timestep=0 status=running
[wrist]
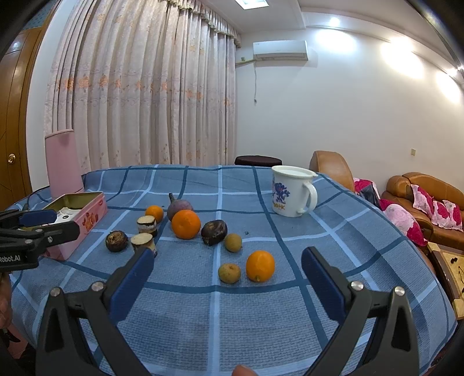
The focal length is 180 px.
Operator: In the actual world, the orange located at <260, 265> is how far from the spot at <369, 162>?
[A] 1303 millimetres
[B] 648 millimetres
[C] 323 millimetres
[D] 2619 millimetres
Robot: D
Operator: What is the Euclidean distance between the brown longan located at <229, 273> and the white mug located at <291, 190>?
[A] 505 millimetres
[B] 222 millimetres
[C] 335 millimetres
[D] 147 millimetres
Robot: B
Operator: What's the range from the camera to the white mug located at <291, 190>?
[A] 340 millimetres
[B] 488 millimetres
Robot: A
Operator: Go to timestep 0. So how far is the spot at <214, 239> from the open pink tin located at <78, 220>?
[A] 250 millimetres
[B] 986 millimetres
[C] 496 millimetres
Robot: A
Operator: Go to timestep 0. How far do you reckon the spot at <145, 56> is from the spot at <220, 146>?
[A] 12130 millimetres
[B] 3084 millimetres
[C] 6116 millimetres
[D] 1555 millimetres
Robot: D
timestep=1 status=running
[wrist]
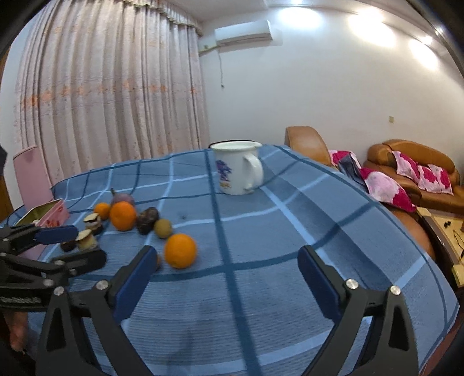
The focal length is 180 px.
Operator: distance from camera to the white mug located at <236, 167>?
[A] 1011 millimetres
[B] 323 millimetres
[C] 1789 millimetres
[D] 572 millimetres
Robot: B
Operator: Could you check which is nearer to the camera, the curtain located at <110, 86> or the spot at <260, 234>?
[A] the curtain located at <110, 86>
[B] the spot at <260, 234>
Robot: B
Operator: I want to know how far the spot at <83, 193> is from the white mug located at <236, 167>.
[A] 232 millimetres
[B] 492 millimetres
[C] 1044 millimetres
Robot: B
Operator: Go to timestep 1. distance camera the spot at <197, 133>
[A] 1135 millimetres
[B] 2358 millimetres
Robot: B
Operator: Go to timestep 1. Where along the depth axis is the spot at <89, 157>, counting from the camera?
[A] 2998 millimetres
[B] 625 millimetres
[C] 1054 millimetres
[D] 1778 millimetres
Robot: C
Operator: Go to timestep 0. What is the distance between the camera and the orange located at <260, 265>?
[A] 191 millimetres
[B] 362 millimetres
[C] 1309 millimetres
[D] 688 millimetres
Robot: A
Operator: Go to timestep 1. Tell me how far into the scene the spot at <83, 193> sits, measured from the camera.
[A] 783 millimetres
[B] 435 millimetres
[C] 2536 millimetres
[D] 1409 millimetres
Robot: B
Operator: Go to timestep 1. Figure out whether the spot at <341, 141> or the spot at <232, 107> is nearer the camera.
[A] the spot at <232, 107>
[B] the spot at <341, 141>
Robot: B
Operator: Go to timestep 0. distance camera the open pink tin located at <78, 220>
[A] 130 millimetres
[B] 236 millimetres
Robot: B
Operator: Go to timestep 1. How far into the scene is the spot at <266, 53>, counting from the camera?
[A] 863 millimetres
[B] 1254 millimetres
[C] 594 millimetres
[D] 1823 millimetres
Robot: D
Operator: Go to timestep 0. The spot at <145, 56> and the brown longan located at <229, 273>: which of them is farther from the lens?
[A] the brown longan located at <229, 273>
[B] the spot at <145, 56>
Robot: B
